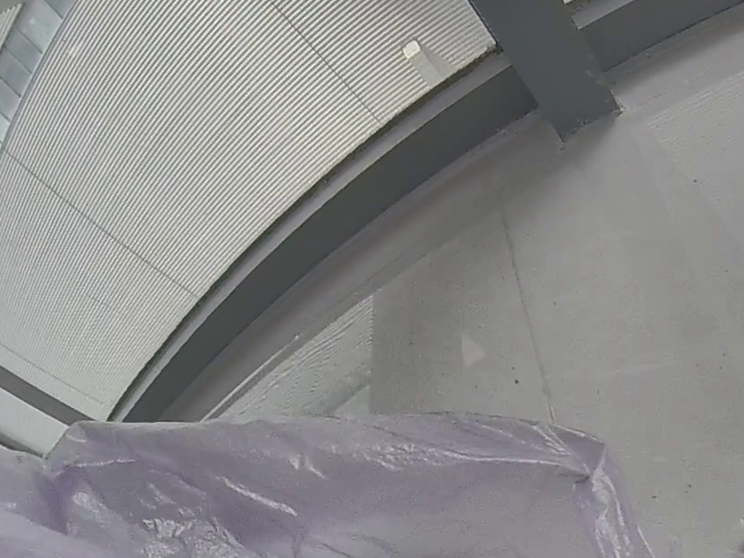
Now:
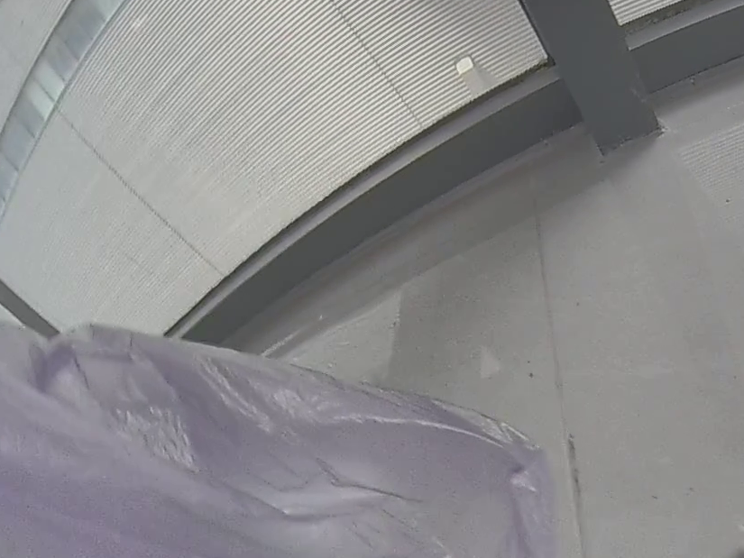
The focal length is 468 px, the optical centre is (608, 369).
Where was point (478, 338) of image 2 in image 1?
[458, 346]
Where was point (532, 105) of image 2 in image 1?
[486, 95]
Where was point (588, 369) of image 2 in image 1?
[573, 370]
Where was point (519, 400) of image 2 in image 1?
[508, 408]
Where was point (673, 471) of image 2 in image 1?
[669, 469]
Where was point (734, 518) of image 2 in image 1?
[735, 511]
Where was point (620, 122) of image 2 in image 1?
[577, 106]
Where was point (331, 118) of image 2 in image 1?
[280, 130]
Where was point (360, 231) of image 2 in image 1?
[324, 242]
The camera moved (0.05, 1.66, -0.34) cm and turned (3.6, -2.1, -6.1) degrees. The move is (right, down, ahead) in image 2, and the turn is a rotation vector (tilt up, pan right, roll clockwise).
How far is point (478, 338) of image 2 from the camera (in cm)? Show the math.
Same point in image 1: (458, 346)
Lens distortion: small
With the camera's turn undone = (458, 346) rotated by (-3.6, 2.1, 6.1) degrees = (479, 361)
Shift in y = 361 - 338 = 23 px
Pixels from centre = 361 - 369 = -8 px
Depth = (focal length × move down - pixels from centre × move ahead) / shift = (468 × 1.66 - (-8) × (-0.34)) / 23 = (776.88 - 2.72) / 23 = 774.16 / 23 = 33.7 cm
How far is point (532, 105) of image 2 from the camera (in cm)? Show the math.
Same point in image 1: (486, 95)
Lens distortion: too large to triangulate
Depth ≈ 45.7 cm
